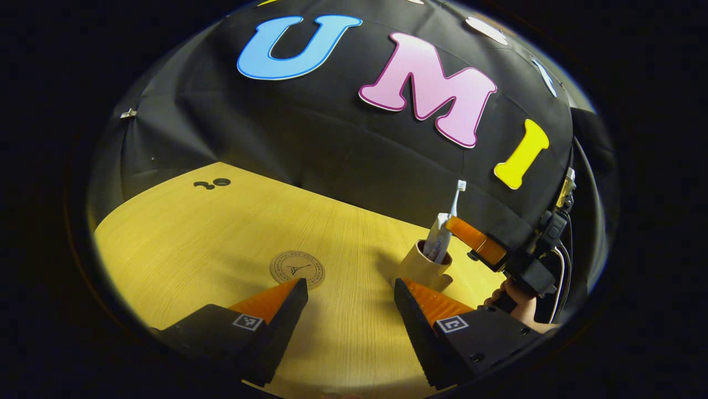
Looking at this photo, what's the depth of point (x=317, y=75) (cm)? Digits only.
31.4
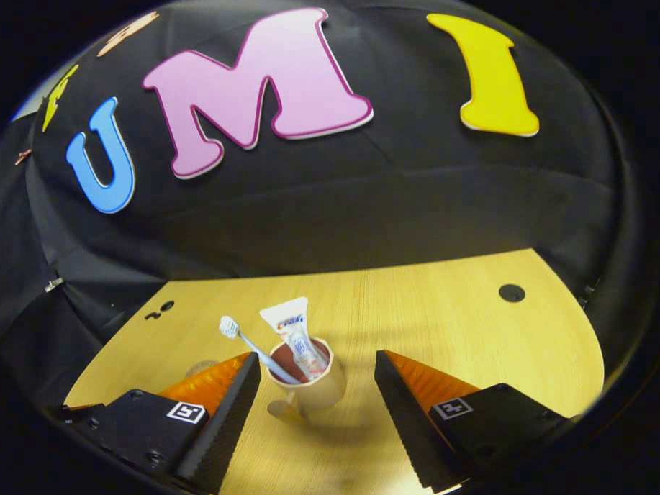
Looking at this photo, what's the depth of the cup at (x=313, y=388) (cm)? Digits only.
19.2
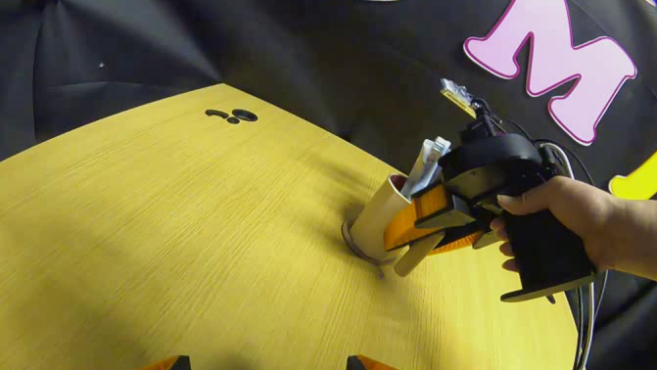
Looking at this photo, what's the depth of the yellow wooden table at (x=158, y=256) (cm)? Digits only.
23.6
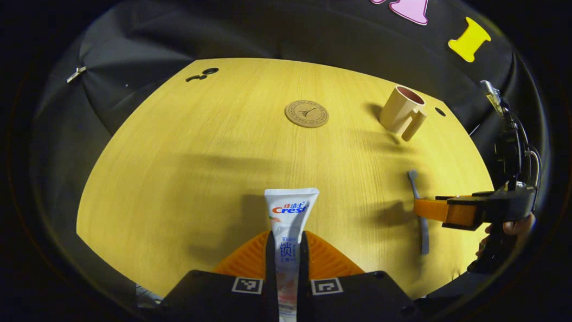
Looking at this photo, what's the depth of point (x=277, y=45) (cm)? Digits only.
44.3
